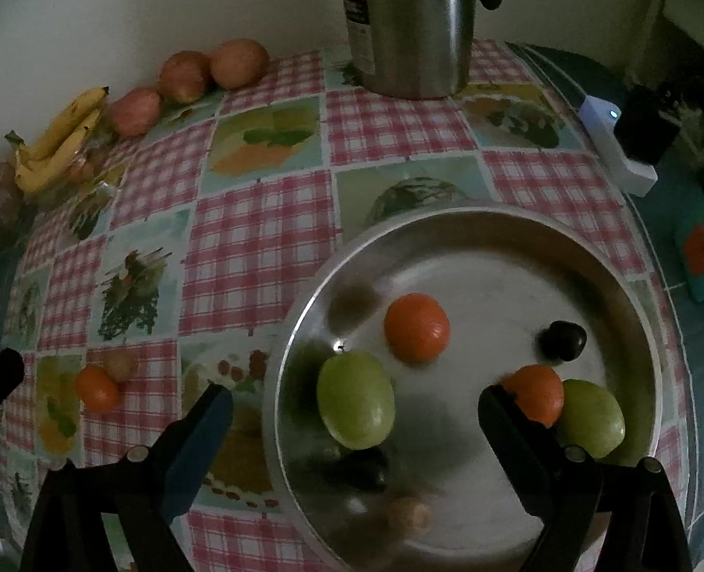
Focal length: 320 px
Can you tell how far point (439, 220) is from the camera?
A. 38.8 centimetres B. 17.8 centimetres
B

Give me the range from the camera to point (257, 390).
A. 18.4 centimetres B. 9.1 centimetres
A

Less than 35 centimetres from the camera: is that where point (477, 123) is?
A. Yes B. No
A

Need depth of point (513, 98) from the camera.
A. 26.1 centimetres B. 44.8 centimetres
A

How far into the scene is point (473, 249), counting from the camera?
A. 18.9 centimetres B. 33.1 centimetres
A

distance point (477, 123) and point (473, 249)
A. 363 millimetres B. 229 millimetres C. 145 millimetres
C

